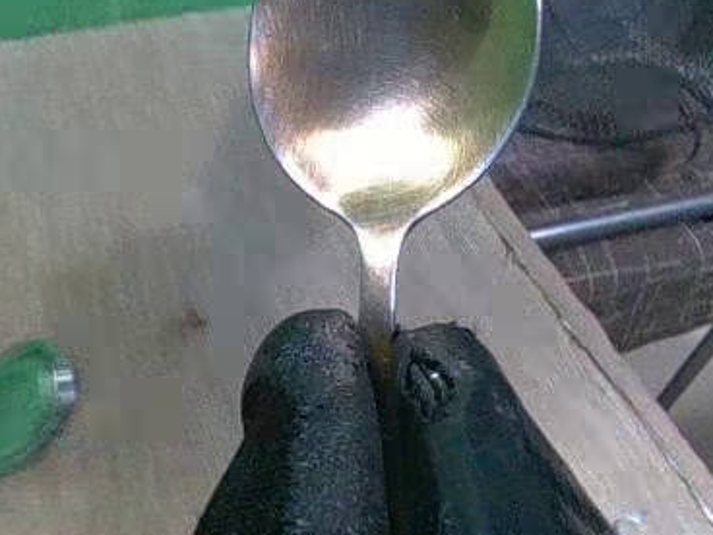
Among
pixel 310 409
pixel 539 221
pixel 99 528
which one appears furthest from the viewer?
pixel 539 221

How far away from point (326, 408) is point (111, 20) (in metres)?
0.227

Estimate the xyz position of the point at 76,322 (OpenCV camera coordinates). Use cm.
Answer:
(-7.3, 1.4, 20.1)

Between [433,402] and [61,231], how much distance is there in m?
0.173

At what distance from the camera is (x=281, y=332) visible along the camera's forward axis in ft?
0.304

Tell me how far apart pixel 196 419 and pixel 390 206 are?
0.301 ft

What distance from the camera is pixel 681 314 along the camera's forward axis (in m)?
0.698

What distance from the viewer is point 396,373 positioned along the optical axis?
0.087 metres

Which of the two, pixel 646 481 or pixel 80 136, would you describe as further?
pixel 80 136

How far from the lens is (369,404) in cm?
8.0

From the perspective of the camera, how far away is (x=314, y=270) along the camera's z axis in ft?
0.721

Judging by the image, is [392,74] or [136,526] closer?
[392,74]

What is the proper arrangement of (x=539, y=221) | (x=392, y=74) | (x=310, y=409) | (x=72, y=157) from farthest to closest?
(x=539, y=221) > (x=72, y=157) > (x=392, y=74) > (x=310, y=409)

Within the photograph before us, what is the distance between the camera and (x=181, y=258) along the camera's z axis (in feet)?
0.716

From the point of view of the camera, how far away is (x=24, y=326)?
19.8cm

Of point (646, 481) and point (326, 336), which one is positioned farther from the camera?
point (646, 481)

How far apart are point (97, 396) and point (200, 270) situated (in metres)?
0.046

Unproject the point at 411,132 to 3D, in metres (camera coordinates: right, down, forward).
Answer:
(0.008, -0.021, 0.123)

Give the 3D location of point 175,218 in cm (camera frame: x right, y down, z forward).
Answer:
(-5.3, -1.4, 22.8)

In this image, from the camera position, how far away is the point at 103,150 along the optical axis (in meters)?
0.244

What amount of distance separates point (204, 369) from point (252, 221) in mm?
52

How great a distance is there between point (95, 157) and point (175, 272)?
53mm

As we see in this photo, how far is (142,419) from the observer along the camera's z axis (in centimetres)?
18.5
